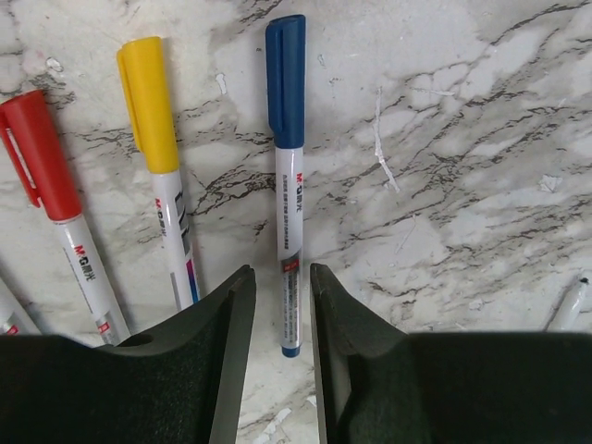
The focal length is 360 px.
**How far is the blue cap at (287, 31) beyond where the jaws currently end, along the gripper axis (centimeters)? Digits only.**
3.5

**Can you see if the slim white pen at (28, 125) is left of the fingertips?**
Yes

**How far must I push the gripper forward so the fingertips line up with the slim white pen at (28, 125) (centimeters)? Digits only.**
1.4

